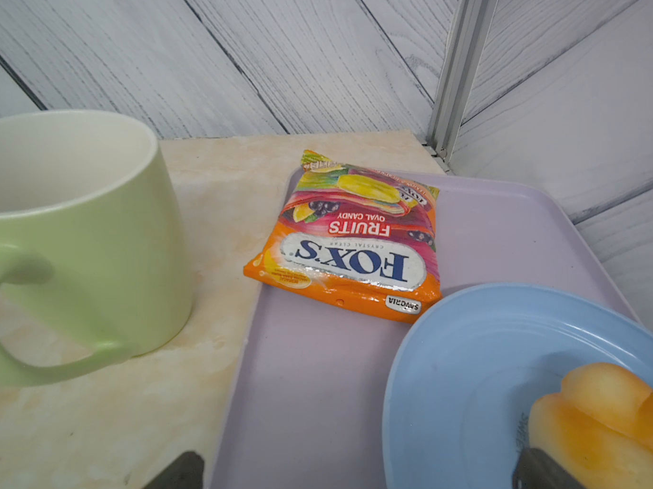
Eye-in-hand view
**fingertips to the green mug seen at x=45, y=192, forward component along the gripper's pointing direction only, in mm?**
About 95 mm

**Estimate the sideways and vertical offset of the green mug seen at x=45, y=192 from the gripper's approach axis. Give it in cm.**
Left 15.7 cm and up 5.1 cm

